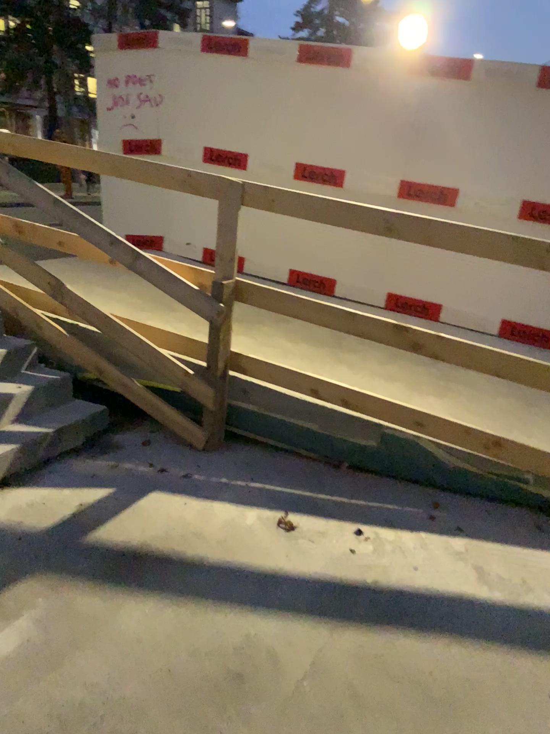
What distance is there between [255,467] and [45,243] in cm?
216

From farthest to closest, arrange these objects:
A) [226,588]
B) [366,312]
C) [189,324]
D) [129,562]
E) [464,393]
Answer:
[189,324] → [464,393] → [366,312] → [129,562] → [226,588]

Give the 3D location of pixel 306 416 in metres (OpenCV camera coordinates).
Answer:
(0.18, 0.27, 3.39)

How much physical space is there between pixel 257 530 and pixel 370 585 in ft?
1.96

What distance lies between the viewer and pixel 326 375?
149 inches

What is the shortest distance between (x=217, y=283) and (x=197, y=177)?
1.89ft

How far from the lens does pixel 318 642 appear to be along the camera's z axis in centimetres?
208

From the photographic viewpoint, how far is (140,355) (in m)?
3.59

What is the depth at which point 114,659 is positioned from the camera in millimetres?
2016

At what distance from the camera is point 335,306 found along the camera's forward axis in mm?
3163

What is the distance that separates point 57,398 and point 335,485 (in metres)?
1.82

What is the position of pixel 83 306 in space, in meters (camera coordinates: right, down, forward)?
(-1.18, -0.37, 3.74)

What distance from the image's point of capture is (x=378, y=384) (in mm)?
3724

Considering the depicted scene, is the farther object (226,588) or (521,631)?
(226,588)

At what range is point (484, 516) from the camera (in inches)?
114

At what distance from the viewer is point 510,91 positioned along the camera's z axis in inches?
184

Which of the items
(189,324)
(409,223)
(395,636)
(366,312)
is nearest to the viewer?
(395,636)

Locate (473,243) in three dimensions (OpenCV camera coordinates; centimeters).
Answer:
(90, -56, 276)

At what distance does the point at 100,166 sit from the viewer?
11.4ft

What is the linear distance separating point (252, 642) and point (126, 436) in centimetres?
193

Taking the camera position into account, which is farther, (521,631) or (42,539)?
(42,539)

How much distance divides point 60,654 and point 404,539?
147 centimetres

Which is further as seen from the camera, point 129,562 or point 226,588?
point 129,562
